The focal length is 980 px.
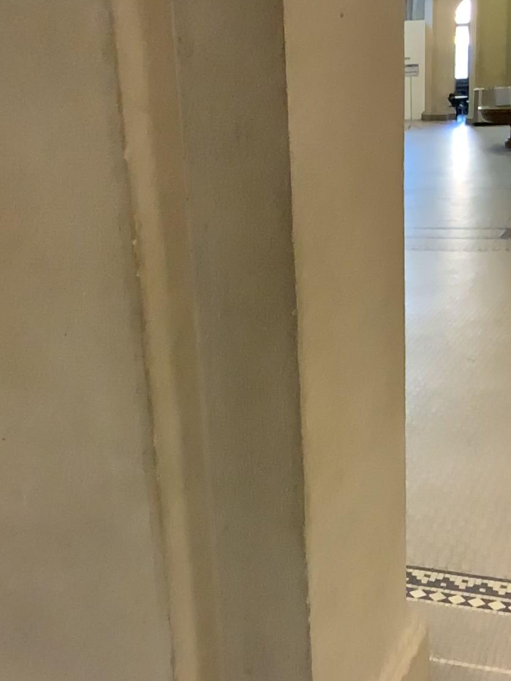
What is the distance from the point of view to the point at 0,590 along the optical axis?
175cm

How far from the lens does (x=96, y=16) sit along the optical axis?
137 cm

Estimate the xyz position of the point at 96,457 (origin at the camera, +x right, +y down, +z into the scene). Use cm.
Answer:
(-25, 19, 157)

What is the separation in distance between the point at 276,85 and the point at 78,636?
984 millimetres

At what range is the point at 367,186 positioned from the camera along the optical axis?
1.91m

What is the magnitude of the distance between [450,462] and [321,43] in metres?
2.63

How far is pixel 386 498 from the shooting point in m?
2.13

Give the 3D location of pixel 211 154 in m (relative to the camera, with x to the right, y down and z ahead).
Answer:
(-0.07, -0.29, 1.54)

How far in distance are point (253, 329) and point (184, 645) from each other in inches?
22.1

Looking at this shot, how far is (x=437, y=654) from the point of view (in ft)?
8.75

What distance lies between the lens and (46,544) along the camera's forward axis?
167 centimetres

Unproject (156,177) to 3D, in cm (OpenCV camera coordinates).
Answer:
(-15, -25, 156)

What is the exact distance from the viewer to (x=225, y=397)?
1640mm

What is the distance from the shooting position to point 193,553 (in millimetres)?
1676

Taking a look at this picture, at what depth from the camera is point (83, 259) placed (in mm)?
1486
